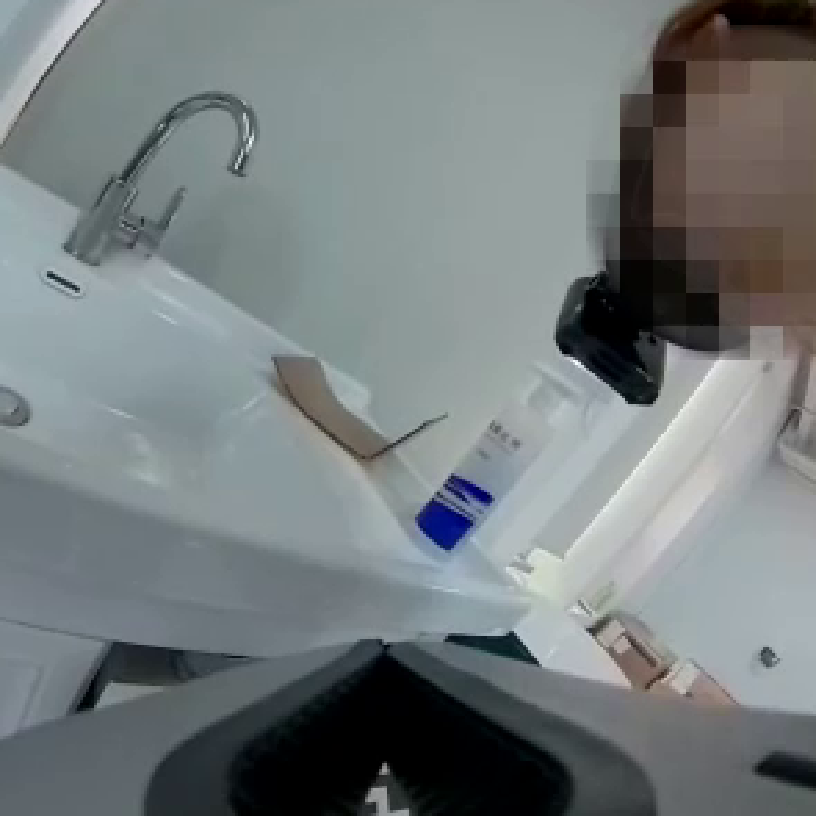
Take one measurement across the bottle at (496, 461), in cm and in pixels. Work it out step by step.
Real span: about 20.5 cm
Edge pixels: (434, 540), (558, 384)
Span in the image = sqrt((558 - 434)^2 + (540 - 384)^2) = 199 px
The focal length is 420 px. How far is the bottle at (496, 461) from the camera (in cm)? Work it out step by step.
Distance from the camera = focal length * real span / span in the image = 420 * 20.5 / 199 = 43.3 cm
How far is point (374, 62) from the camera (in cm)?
62.2
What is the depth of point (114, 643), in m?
0.253
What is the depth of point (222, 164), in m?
0.623
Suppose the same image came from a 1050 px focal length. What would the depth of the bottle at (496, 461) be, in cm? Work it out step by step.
Distance from the camera = focal length * real span / span in the image = 1050 * 20.5 / 199 = 108.2 cm
